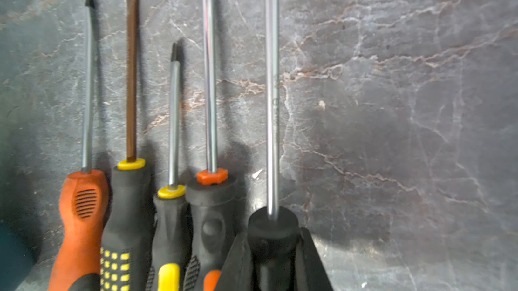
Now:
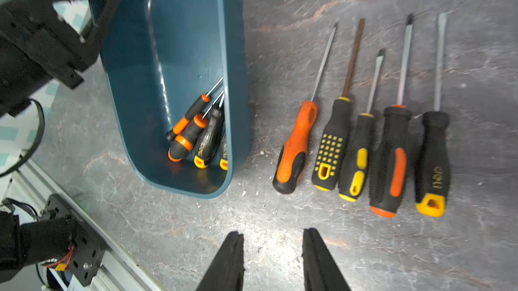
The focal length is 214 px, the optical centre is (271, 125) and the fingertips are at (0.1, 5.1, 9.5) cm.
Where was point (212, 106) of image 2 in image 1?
out of view
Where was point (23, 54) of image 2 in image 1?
out of view
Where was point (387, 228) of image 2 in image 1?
out of view
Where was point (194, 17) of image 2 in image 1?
out of view
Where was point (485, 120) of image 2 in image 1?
[364, 171]
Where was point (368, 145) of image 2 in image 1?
[182, 248]
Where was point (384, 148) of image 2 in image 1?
[190, 270]
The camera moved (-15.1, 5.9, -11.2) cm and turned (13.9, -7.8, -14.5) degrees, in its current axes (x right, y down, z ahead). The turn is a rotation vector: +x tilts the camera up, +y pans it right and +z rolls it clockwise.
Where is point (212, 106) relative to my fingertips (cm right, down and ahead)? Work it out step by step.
Match in image 1: out of view, so can't triangulate
Estimated depth ≈ 27.7 cm
Right of the camera ≈ -7.6 cm
Down from the camera ≈ -2.3 cm
From the fingertips = (right, down, depth) - fingertips = (-7.6, -2.3, 27.7) - (0.1, 5.1, 9.5) = (-7.7, -7.4, 18.2) cm
If I closed now, would that point be between the fingertips? no
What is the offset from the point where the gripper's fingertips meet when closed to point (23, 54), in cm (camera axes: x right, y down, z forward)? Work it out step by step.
Match in image 1: out of view, so can't triangulate
Estimated depth ≈ 18.3 cm
Right of the camera ≈ -21.3 cm
Down from the camera ≈ -5.7 cm
From the fingertips = (right, down, depth) - fingertips = (-21.3, -5.7, 18.3) - (0.1, 5.1, 9.5) = (-21.4, -10.8, 8.8) cm
If I closed now, would that point be between the fingertips? no
